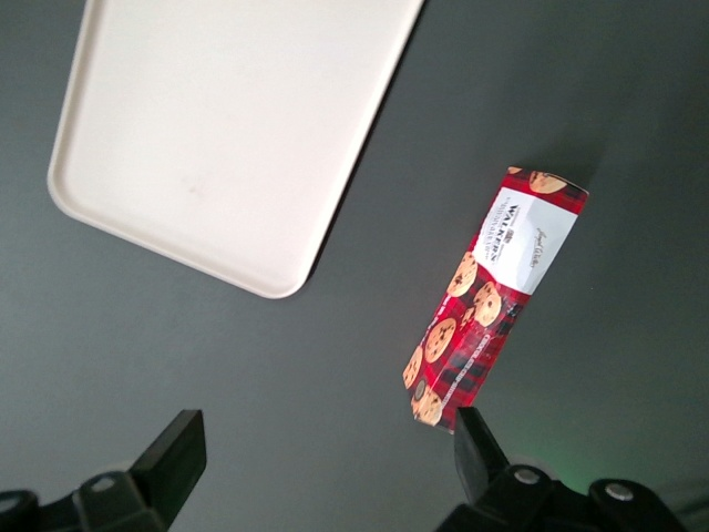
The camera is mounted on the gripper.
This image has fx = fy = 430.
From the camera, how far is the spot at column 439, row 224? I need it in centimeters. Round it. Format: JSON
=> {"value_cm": 42}
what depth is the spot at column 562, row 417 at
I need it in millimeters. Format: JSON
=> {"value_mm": 474}
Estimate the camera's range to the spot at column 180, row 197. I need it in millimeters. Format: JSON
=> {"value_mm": 421}
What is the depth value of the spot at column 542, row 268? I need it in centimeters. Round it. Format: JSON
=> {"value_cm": 35}
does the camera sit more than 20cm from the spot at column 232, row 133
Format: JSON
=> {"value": true}
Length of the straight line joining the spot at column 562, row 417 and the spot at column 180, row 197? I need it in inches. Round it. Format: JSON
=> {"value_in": 18}
